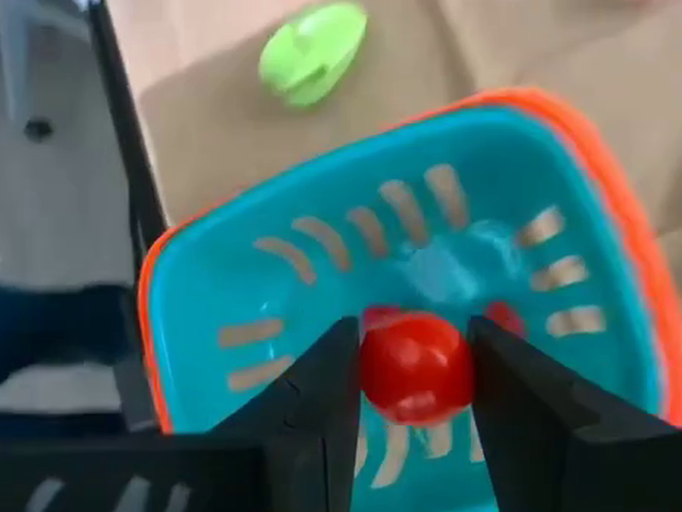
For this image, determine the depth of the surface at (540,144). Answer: 0.194 meters
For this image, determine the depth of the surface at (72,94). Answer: 1.496 meters
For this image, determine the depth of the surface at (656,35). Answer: 0.261 meters
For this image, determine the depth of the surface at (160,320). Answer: 0.248 meters
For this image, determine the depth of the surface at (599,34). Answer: 0.272 meters
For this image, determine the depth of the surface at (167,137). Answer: 0.368 meters
